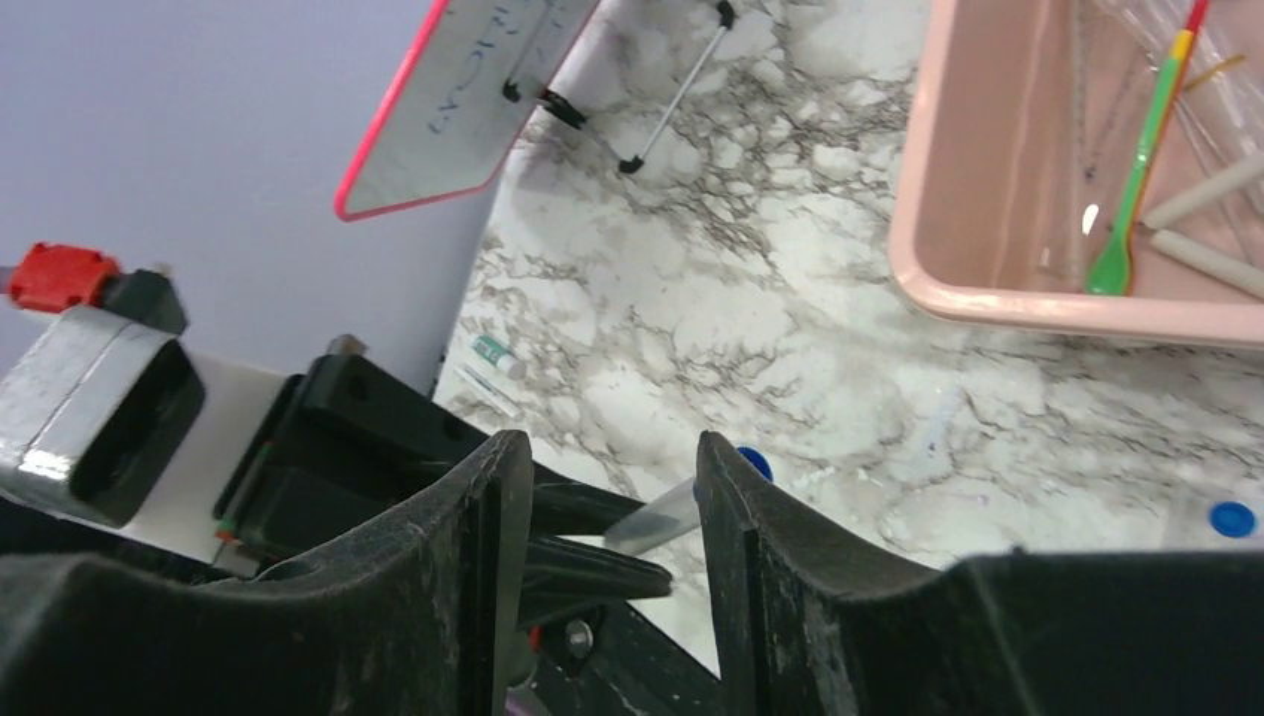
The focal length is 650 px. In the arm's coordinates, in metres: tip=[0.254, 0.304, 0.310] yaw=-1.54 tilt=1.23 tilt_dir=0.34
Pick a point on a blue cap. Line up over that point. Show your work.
Blue cap: at (1230, 515)
Where the gripper would land: (966, 487)
Offset right in the image ≈ 0.110 m
Offset up in the image ≈ -0.017 m
Image right, in the arm's axes = (cos(yaw), sin(yaw)) = (cos(-1.54), sin(-1.54)) = (0.031, -1.000)
Image up, in the arm's axes = (-sin(yaw), cos(yaw)) = (1.000, 0.031)
Move = offset right * image right + offset up * image up = 0.110 * (0.031, -1.000) + (-0.017) * (1.000, 0.031) = (-0.014, -0.111) m
Target = tip + move = (0.254, 0.304) + (-0.014, -0.111) = (0.240, 0.193) m
Length of the move = sqrt((-0.014)^2 + (-0.111)^2) = 0.112 m
Lined up before the move (within 0.02 m)? 0.112 >= 0.02, so no
